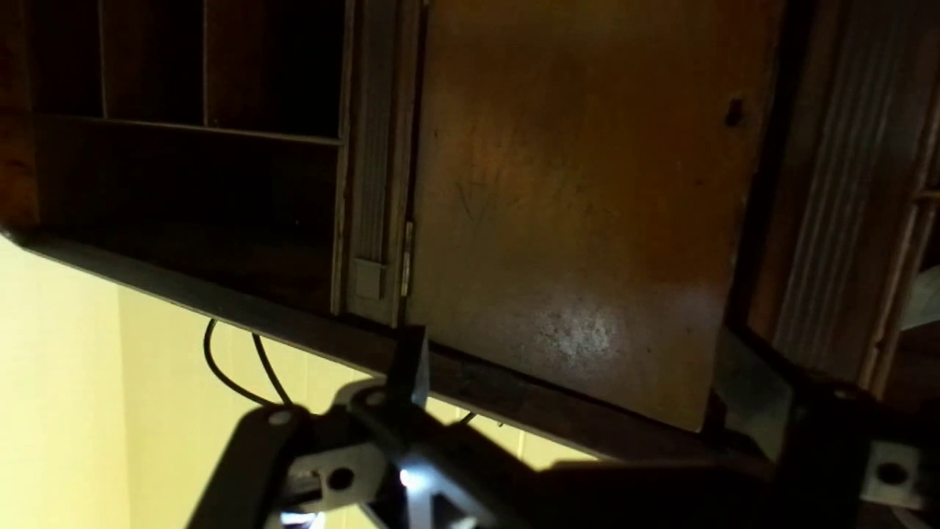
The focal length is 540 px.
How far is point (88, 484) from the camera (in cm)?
94.2
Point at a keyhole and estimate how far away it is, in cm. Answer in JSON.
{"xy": [734, 111], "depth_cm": 18.2}
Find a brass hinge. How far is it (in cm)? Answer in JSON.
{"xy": [406, 258], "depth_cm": 26.9}
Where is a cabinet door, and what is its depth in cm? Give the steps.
Location: (588, 191)
Edges: (418, 168), (741, 216)
Size in the image = √((741 - 418)² + (216 - 168)²) = 327 px
Real size ≈ 14.2 cm
Distance from the camera = focal length × real size / size in the image = 540 × 14.2 / 327 = 23.4 cm
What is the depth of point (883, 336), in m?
0.176
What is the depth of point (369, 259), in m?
0.281
